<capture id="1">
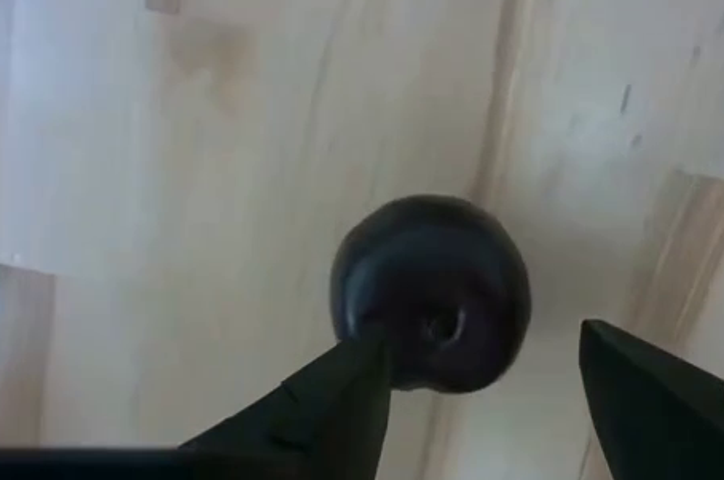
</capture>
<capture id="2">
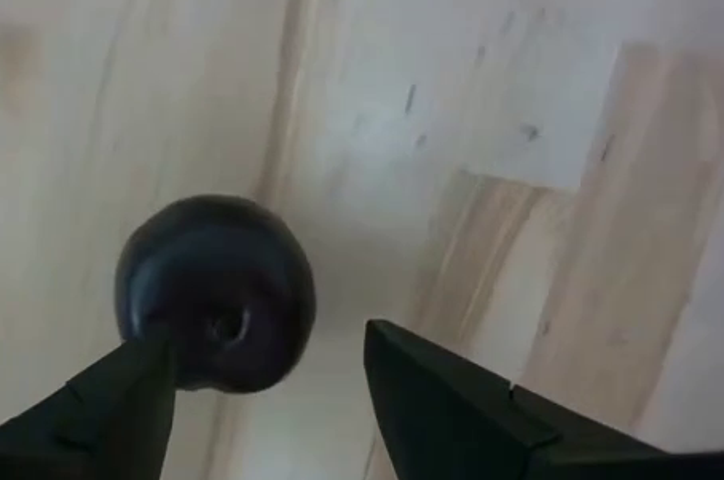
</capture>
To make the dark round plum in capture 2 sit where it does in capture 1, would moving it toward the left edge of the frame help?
no

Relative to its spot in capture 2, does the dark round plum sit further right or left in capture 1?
right

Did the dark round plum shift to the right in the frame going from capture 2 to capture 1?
yes

